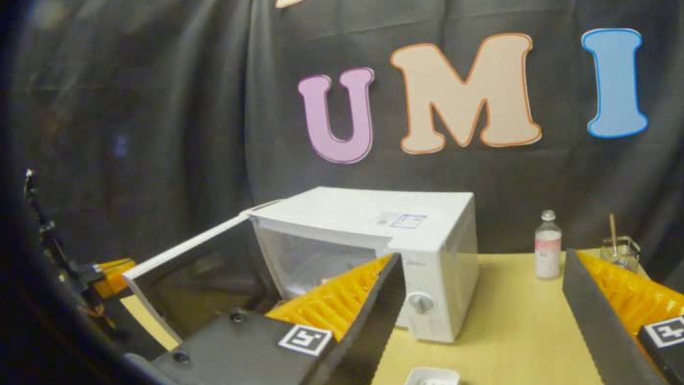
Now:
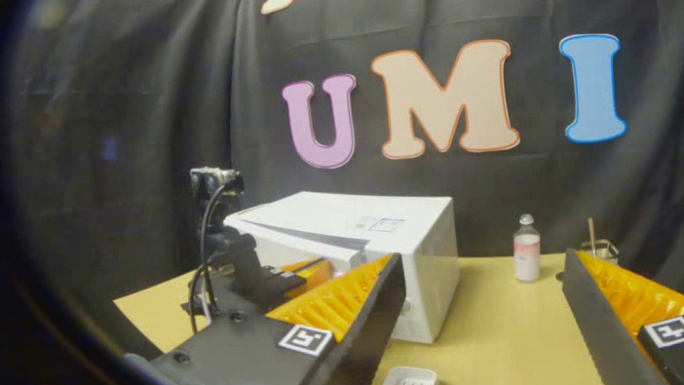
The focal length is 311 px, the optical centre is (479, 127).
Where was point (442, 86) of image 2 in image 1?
[463, 80]
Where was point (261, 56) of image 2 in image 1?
[276, 49]
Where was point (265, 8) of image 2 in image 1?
[280, 2]
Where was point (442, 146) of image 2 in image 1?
[463, 141]
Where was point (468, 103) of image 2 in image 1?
[489, 98]
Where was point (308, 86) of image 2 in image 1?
[325, 79]
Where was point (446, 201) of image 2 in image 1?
[468, 197]
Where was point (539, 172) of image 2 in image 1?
[560, 167]
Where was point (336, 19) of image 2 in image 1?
[353, 12]
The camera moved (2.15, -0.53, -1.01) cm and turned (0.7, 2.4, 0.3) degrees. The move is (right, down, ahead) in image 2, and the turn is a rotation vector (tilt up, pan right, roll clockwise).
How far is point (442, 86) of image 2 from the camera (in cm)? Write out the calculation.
In image 1: (463, 80)
Lens distortion: too large to triangulate
Depth by eye ≈ 77.7 cm
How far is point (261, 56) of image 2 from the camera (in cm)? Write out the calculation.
In image 1: (276, 49)
Lens distortion: too large to triangulate
Depth by eye ≈ 87.2 cm
